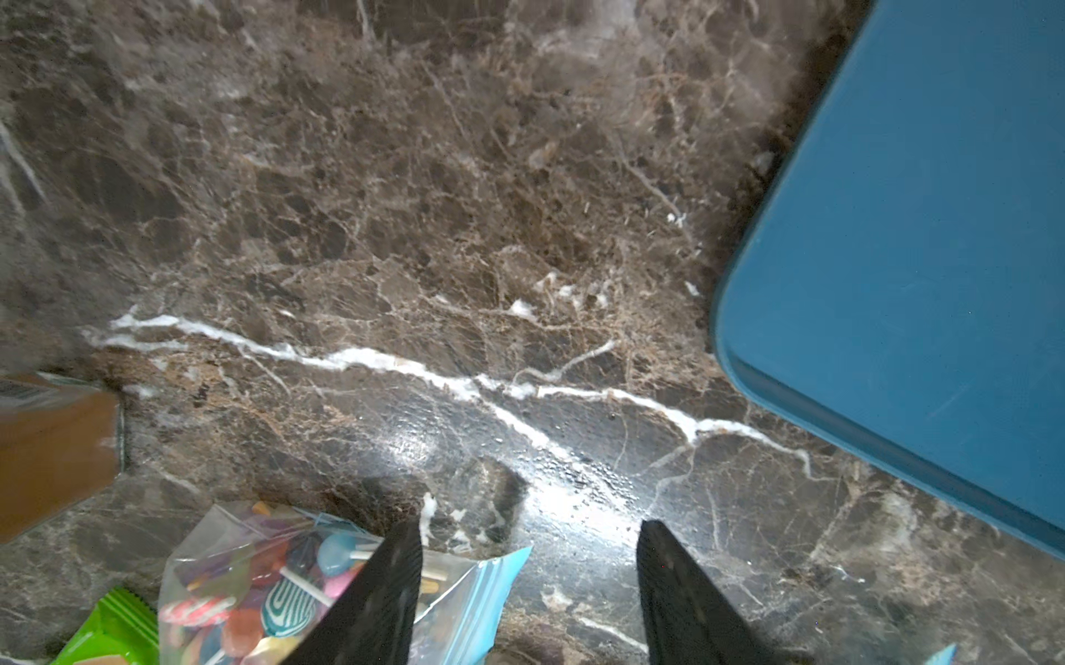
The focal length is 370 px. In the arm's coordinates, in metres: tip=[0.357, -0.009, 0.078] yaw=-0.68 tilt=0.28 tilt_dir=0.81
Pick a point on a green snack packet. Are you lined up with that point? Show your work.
Green snack packet: at (116, 638)
Going straight down, the gripper lands at: (523, 424)
Offset right in the image ≈ -0.186 m
Offset up in the image ≈ -0.094 m
Image right, in the arm's axes = (cos(yaw), sin(yaw)) = (cos(-0.68), sin(-0.68)) = (0.778, -0.629)
Image up, in the arm's axes = (-sin(yaw), cos(yaw)) = (0.629, 0.778)
Move = offset right × image right + offset up × image up = -0.186 × (0.778, -0.629) + (-0.094) × (0.629, 0.778) = (-0.204, 0.044) m
New position = tip + move = (0.357, -0.009) + (-0.204, 0.044) = (0.153, 0.035) m
Distance to move = √((-0.204)² + 0.044²) = 0.209 m
Lined up (within 0.02 m)? 0.209 ≥ 0.02, so no
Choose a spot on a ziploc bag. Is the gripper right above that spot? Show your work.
Ziploc bag: at (264, 564)
Going straight down, the gripper lands at: (523, 424)
Offset right in the image ≈ -0.100 m
Offset up in the image ≈ -0.042 m
Image right, in the arm's axes = (cos(yaw), sin(yaw)) = (cos(-0.68), sin(-0.68)) = (0.778, -0.629)
Image up, in the arm's axes = (-sin(yaw), cos(yaw)) = (0.629, 0.778)
Move = offset right × image right + offset up × image up = -0.100 × (0.778, -0.629) + (-0.042) × (0.629, 0.778) = (-0.104, 0.030) m
New position = tip + move = (0.357, -0.009) + (-0.104, 0.030) = (0.253, 0.021) m
Distance to move = √((-0.104)² + 0.030²) = 0.108 m
Lined up (within 0.02 m)? 0.108 ≥ 0.02, so no
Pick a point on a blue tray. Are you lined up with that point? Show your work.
Blue tray: at (889, 317)
Going straight down, the gripper lands at: (523, 424)
Offset right in the image ≈ 0.149 m
Offset up in the image ≈ 0.045 m
Image right, in the arm's axes = (cos(yaw), sin(yaw)) = (cos(-0.68), sin(-0.68)) = (0.778, -0.629)
Image up, in the arm's axes = (-sin(yaw), cos(yaw)) = (0.629, 0.778)
Move = offset right × image right + offset up × image up = 0.149 × (0.778, -0.629) + 0.045 × (0.629, 0.778) = (0.144, -0.059) m
New position = tip + move = (0.357, -0.009) + (0.144, -0.059) = (0.501, -0.068) m
Distance to move = √(0.144² + (-0.059)²) = 0.156 m
Lined up (within 0.02 m)? 0.156 ≥ 0.02, so no
